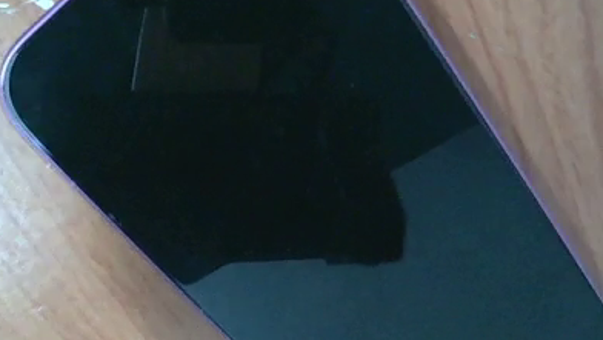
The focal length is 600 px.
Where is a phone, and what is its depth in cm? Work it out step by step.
Location: (240, 85)
Edge pixels: (207, 312), (458, 79)
Span in pixels = sqrt((458 - 207)^2 + (312 - 79)^2) = 342 px
Real span: about 6.9 cm
Depth = focal length * real span / span in pixels = 600 * 6.9 / 342 = 12.1 cm
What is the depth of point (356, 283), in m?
0.130
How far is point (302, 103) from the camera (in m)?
0.115
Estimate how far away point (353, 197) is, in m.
0.122
